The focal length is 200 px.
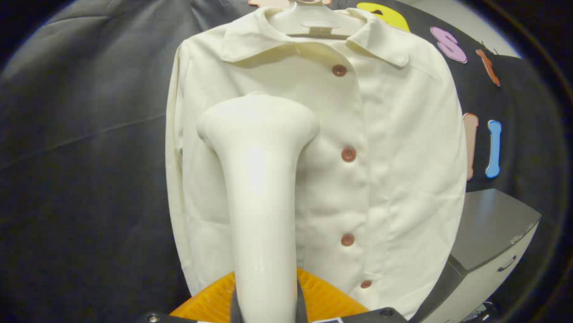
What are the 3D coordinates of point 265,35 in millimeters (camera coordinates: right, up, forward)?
(-19, 157, 177)

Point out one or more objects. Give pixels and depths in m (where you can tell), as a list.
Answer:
- white hanger (312, 19)
- cream buttoned shirt (397, 161): 0.189 m
- steamer (260, 205)

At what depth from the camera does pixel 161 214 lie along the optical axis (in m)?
0.34

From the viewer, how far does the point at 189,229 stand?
0.714 feet

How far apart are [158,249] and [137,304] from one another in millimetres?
170

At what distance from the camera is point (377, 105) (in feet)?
0.61

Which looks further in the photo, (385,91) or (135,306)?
(135,306)

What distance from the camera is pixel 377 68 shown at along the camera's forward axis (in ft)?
0.60

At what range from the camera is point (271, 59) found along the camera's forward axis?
19.0 cm

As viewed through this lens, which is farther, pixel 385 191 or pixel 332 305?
pixel 385 191

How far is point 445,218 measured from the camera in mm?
189

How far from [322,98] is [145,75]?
403 millimetres

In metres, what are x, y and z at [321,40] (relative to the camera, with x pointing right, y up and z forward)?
(0.041, 0.157, 0.188)

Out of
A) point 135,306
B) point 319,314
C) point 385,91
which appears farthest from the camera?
point 135,306

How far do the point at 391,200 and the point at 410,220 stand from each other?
0.04 m

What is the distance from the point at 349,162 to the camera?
19.3 cm

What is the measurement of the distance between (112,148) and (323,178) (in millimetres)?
368

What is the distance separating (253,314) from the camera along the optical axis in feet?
0.23
